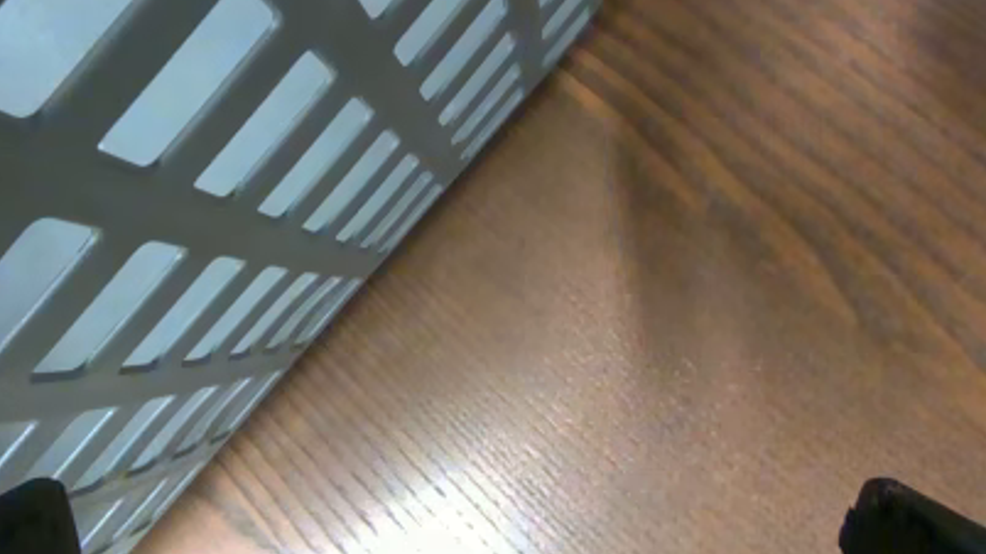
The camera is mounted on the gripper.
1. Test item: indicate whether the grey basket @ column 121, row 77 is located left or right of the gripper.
Left.
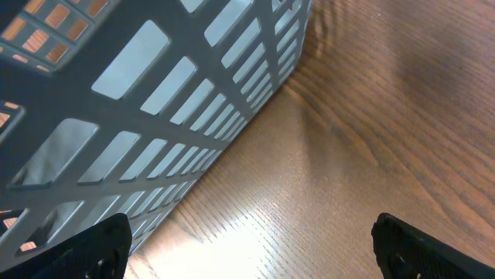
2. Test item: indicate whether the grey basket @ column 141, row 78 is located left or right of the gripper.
Left.
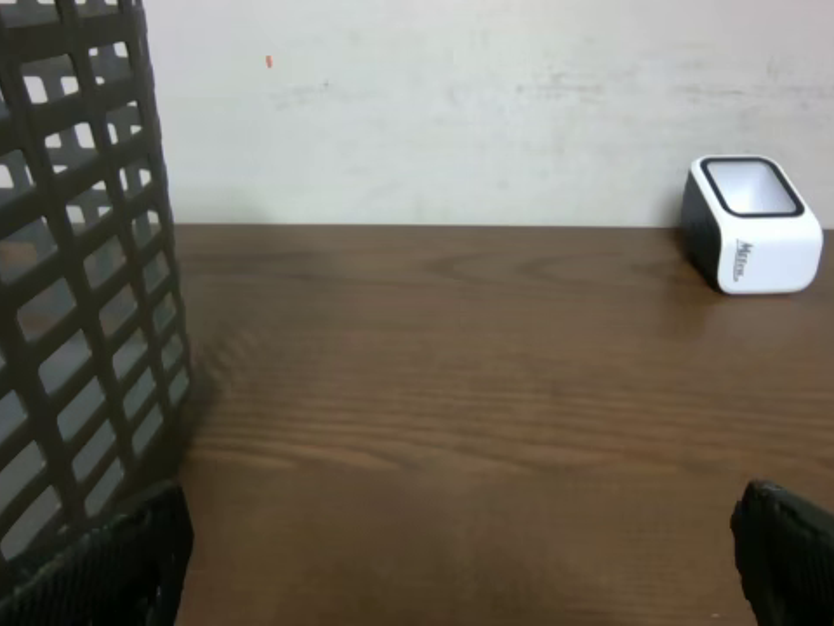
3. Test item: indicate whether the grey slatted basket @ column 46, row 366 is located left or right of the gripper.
Left.
